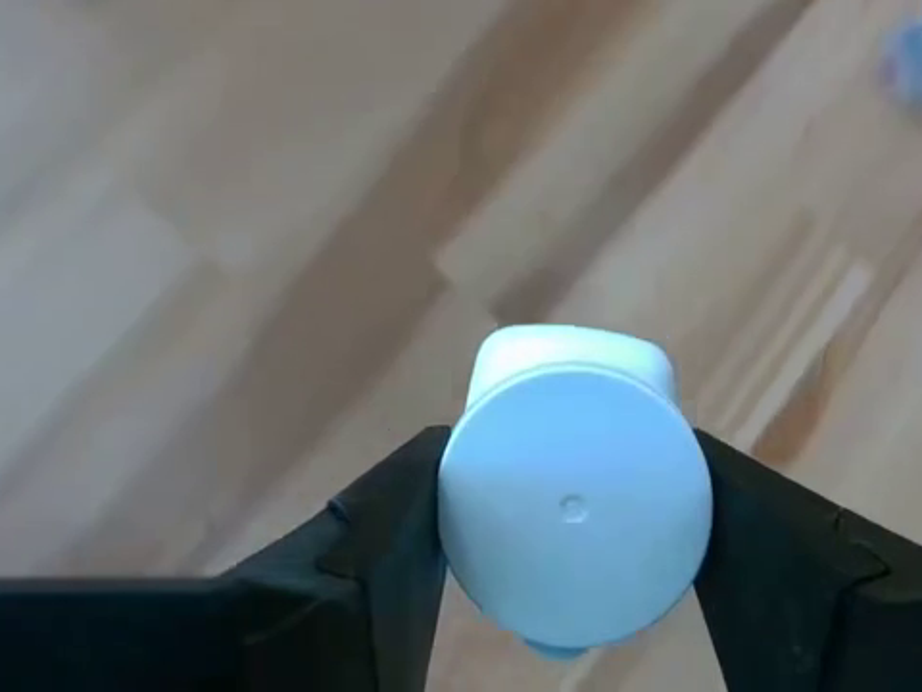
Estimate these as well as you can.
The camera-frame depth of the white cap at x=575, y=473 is 0.085 meters.
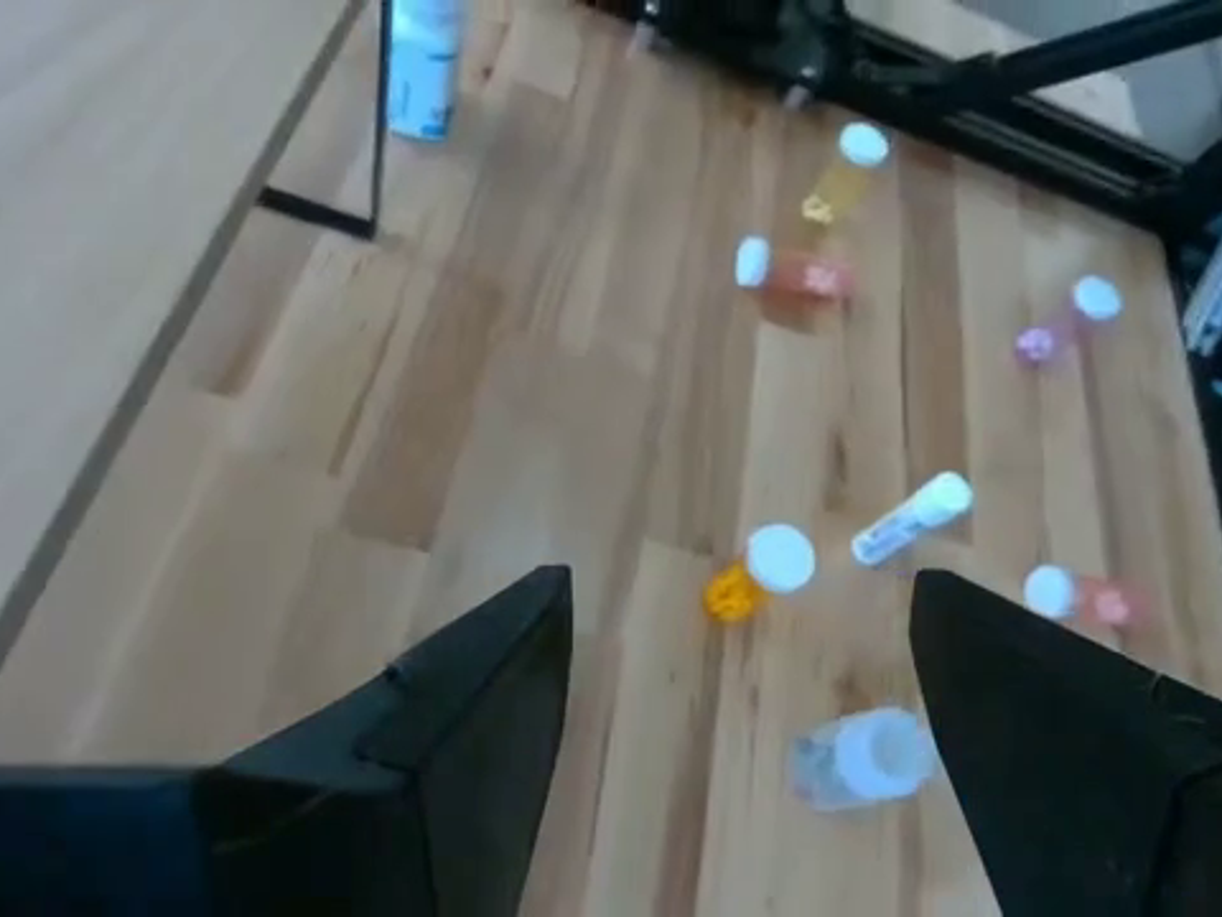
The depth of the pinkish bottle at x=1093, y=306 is 0.464 meters.
